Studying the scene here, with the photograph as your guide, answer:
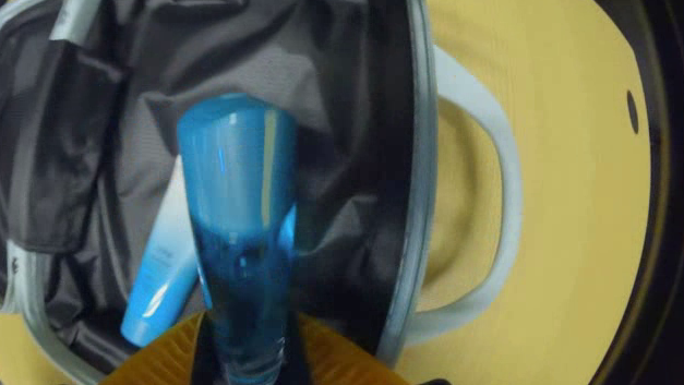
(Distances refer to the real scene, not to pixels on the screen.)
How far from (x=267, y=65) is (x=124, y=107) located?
10.2 cm

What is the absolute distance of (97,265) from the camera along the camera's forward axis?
17.8 centimetres

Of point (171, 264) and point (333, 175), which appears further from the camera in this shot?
point (333, 175)

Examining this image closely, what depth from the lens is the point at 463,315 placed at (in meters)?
0.154

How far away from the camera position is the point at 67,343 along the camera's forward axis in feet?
0.468

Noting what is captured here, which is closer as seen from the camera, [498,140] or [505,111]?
[498,140]

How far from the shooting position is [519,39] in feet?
0.719

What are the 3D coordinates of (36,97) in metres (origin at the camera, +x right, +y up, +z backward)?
(-0.178, 0.062, -0.138)

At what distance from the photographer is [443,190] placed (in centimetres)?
22.3

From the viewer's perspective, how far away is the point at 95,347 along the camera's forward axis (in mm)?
148

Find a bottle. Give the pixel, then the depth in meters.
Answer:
(238, 219), 0.092 meters

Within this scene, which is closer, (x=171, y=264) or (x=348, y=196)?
(x=171, y=264)

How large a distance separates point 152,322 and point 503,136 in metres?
0.223

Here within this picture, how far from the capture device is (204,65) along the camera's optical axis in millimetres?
194

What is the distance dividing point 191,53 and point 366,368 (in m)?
0.220

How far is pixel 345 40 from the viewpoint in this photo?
0.196 meters

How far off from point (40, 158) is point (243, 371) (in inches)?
6.70

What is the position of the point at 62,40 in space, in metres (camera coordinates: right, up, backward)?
(-0.165, 0.105, -0.140)
